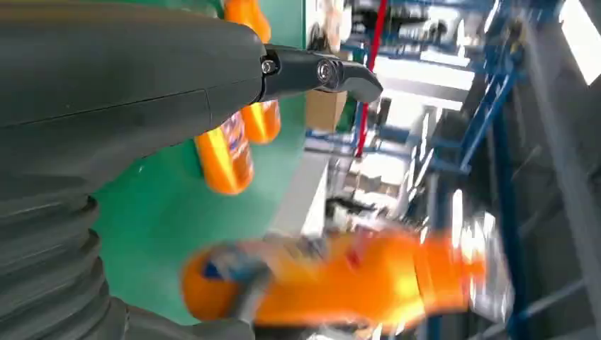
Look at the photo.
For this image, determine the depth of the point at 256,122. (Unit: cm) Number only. 57.3
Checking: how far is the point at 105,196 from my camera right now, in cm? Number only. 32.4
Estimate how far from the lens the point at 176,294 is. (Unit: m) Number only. 0.526
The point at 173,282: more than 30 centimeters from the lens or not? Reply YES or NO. YES.
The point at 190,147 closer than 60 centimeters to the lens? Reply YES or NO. YES.
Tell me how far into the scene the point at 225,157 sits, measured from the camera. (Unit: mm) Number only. 476
